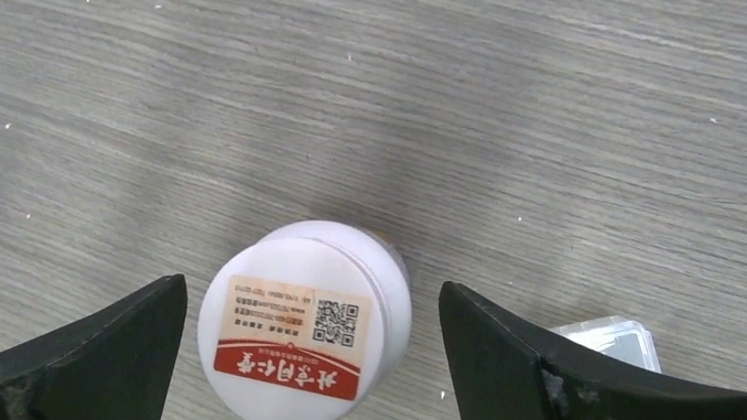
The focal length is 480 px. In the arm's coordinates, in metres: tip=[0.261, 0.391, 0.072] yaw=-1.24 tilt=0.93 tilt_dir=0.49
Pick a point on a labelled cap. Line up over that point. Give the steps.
Labelled cap: at (294, 342)
Going straight down, the gripper lands at: (308, 292)
Error right in the picture ≈ 0.010 m, after correcting for the viewing angle (in raw pixels, the point is left of the landing spot)
Error up in the picture ≈ -0.005 m
Picture right, in the arm's axes = (cos(yaw), sin(yaw)) = (cos(-1.24), sin(-1.24)) = (0.325, -0.946)
Picture up, in the arm's axes = (-sin(yaw), cos(yaw)) = (0.946, 0.325)
Move = error right × picture right + error up × picture up = 0.010 × (0.325, -0.946) + (-0.005) × (0.946, 0.325) = (-0.001, -0.011) m
New position = tip + move = (0.261, 0.391) + (-0.001, -0.011) = (0.260, 0.380) m
Distance to move = √((-0.001)² + (-0.011)²) = 0.011 m
Lined up before moving (within 0.02 m)? 0.011 < 0.02, so yes
